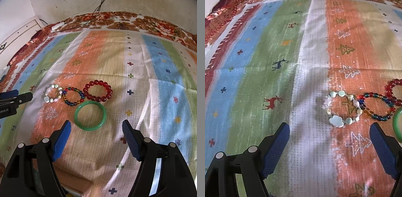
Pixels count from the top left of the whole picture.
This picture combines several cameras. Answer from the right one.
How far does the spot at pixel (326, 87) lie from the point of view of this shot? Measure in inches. 8.7 in
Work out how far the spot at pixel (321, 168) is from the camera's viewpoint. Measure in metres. 0.161 m
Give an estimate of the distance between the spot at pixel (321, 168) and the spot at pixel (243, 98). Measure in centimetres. 18.4 cm
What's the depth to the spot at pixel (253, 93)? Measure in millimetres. 232 mm
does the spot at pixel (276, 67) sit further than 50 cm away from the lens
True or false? false
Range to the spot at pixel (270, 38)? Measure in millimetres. 308 mm
